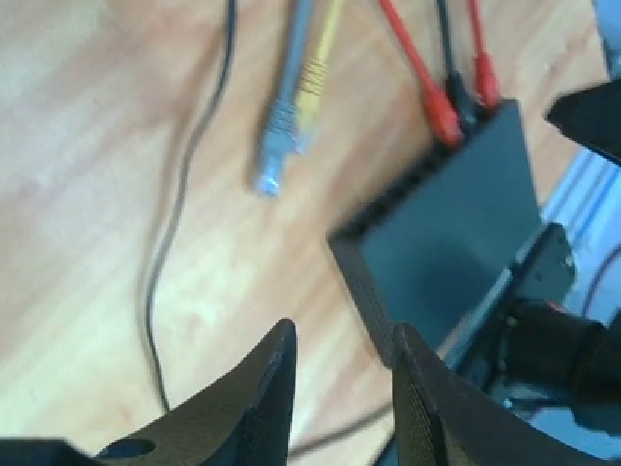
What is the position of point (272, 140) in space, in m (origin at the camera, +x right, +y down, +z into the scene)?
(-0.017, -0.042, 0.272)

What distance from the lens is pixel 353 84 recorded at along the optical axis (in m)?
0.31

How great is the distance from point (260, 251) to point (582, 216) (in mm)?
340

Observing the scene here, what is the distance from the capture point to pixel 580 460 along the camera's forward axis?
6.9 cm

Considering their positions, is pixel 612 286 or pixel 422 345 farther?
pixel 612 286

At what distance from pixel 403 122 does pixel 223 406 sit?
0.27 metres

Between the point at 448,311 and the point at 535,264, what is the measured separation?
13.0 cm

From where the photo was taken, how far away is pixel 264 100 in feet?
0.91

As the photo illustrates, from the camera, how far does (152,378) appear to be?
0.26 m

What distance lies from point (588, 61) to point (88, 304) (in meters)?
0.43

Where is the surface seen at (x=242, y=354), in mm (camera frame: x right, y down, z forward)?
(-33, 60, 291)

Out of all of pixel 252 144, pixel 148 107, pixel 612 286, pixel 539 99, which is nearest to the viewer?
pixel 148 107

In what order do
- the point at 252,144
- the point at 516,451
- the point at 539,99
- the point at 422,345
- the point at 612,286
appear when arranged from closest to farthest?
the point at 516,451 < the point at 422,345 < the point at 252,144 < the point at 539,99 < the point at 612,286

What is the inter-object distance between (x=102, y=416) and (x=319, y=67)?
0.18 metres

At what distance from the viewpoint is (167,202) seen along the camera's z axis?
25.3 cm

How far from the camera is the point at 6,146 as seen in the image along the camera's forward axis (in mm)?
210

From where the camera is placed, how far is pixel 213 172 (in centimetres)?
26.5

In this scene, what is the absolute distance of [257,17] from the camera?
26.7cm

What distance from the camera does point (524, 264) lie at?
1.470ft

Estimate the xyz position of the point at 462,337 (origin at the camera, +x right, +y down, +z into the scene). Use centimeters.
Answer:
(10.9, 7.5, 41.5)

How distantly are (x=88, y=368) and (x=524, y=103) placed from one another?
0.34 metres

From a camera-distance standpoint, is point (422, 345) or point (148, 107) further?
point (148, 107)
